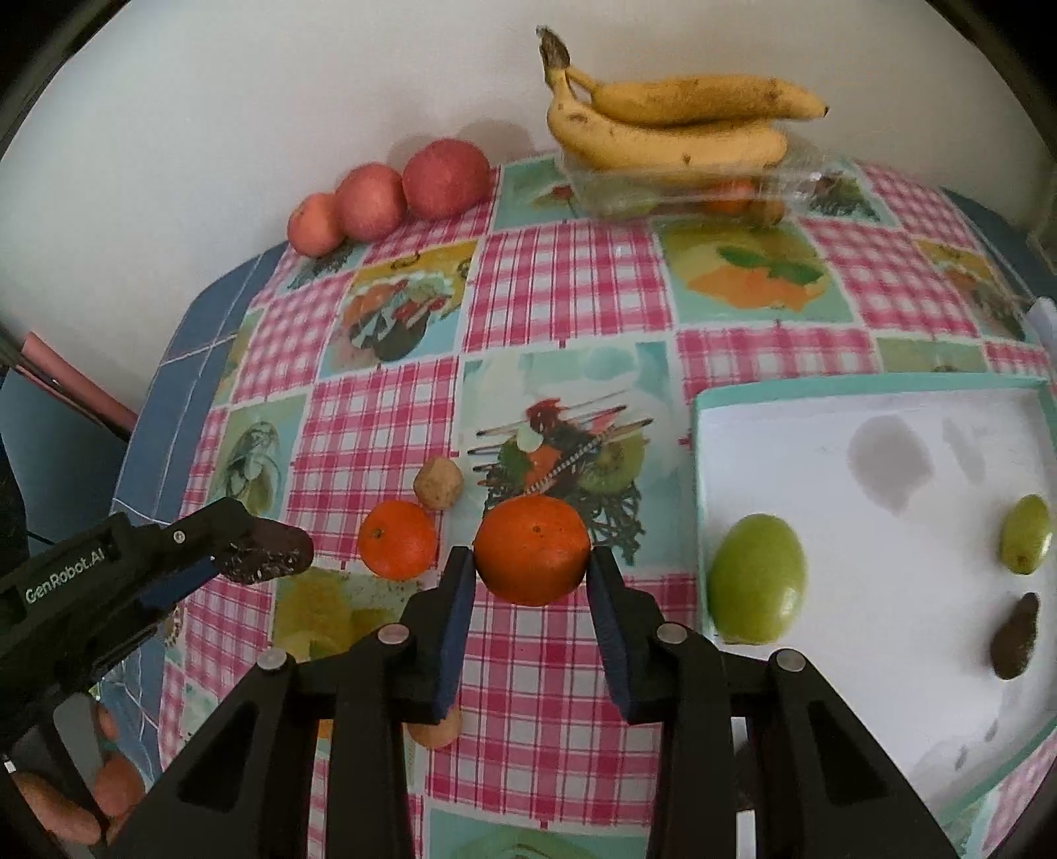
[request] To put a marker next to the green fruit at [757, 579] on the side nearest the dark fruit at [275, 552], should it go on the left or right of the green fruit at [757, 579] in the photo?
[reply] Left
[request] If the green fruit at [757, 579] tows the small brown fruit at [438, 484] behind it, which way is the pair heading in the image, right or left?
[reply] Right
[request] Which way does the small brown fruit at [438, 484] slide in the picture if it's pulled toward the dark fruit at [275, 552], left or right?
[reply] Left
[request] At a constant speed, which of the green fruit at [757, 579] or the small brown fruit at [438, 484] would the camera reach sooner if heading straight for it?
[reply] The green fruit
